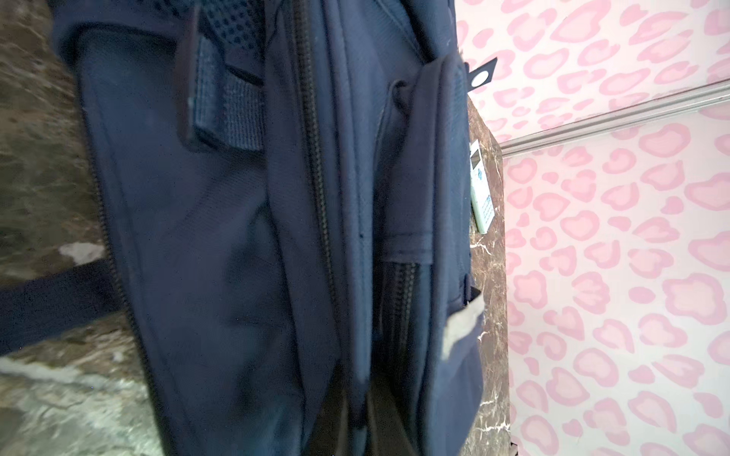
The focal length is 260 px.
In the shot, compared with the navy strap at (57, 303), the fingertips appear lower.
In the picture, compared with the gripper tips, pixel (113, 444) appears lower.
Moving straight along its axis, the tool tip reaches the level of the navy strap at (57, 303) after 2.6 cm.
